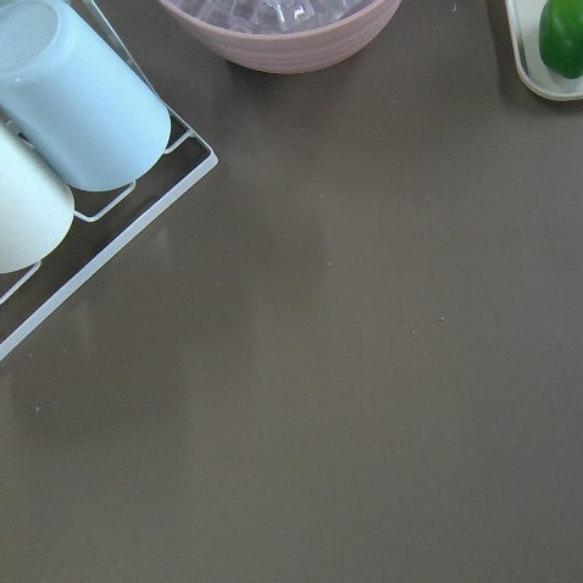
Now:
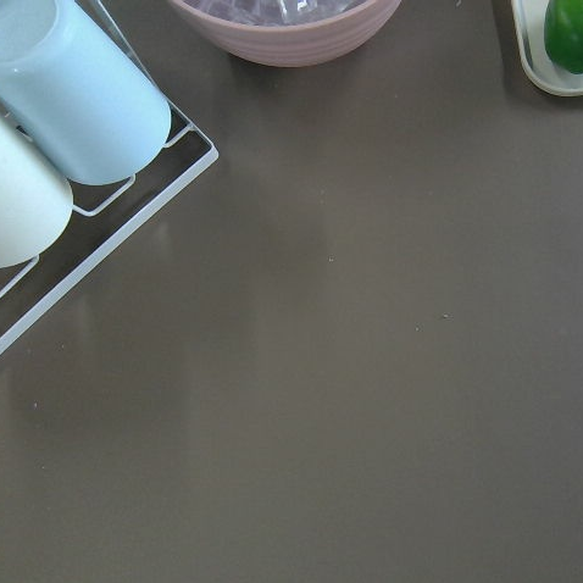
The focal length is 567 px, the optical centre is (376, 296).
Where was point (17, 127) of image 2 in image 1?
[19, 134]
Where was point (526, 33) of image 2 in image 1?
[521, 39]
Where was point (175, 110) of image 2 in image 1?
[174, 117]
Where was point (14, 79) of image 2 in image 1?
[16, 89]
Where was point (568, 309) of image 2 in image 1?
[565, 311]
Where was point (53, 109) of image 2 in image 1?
[54, 117]
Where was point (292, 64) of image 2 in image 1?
[289, 70]
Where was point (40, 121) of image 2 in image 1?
[42, 129]
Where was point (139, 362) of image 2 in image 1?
[140, 366]
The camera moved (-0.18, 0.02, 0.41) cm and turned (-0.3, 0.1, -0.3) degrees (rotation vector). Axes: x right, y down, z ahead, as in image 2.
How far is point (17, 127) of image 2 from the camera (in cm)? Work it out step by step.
In image 1: (19, 134)
Lens distortion: small
With the camera's turn undone = (19, 134) rotated by (0.3, -0.1, 0.3) degrees = (18, 129)
Shift in y = 129 - 127 = 2 px, too small to triangulate
Depth by eye ≈ 30.0 cm
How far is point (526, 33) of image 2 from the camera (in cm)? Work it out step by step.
In image 1: (521, 39)
Lens distortion: small
With the camera's turn undone = (521, 39) rotated by (0.3, -0.1, 0.3) degrees = (522, 36)
Shift in x = 522 - 526 = -4 px, too small to triangulate
Depth by eye ≈ 44.3 cm
